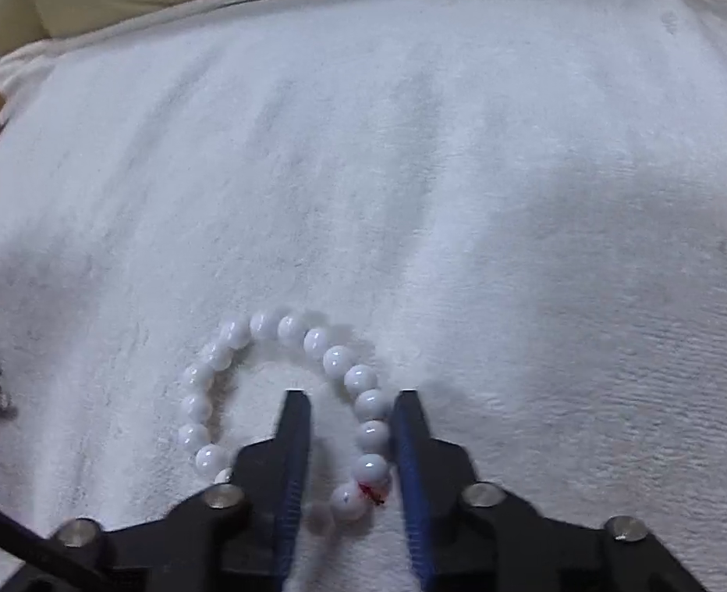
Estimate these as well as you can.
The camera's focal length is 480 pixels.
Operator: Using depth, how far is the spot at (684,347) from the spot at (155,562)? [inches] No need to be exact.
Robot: 5 inches.
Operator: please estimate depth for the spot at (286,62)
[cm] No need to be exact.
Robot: 21 centimeters.
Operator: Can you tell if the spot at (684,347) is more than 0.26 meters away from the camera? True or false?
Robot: False.
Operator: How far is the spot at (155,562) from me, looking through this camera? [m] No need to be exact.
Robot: 0.06 meters.
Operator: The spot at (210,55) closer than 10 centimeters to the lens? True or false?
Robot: False.
